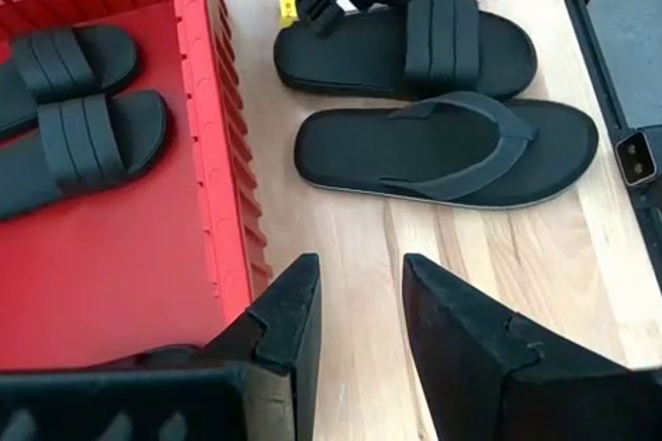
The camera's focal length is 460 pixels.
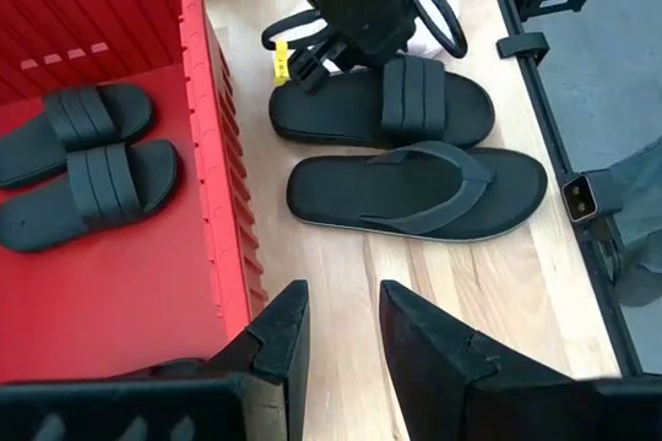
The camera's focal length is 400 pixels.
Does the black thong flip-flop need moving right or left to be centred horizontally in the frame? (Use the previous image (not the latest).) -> left
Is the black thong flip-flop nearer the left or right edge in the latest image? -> right
